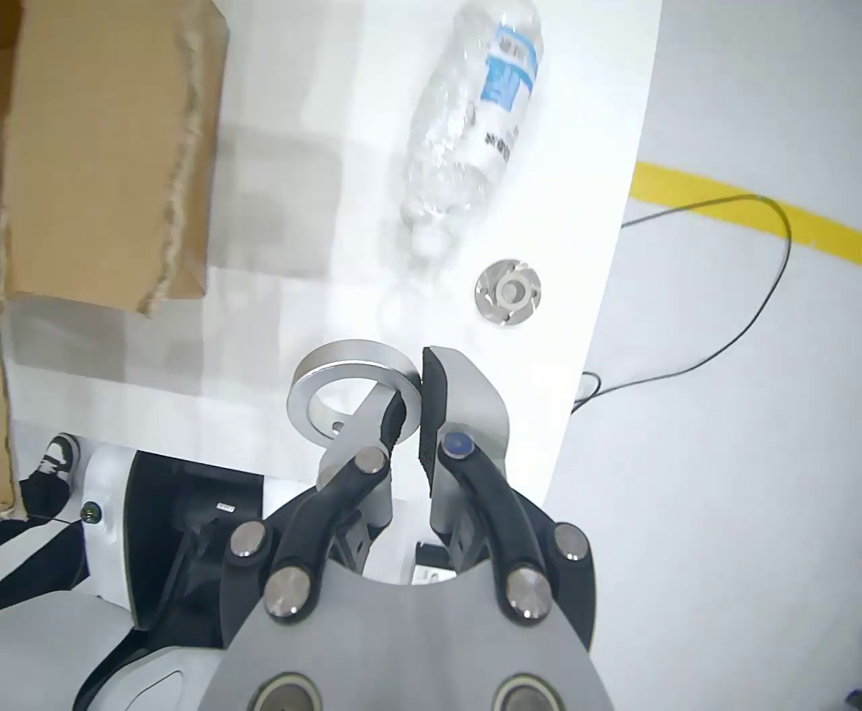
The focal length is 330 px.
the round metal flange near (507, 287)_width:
5.8 centimeters
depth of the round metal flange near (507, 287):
28.7 centimeters
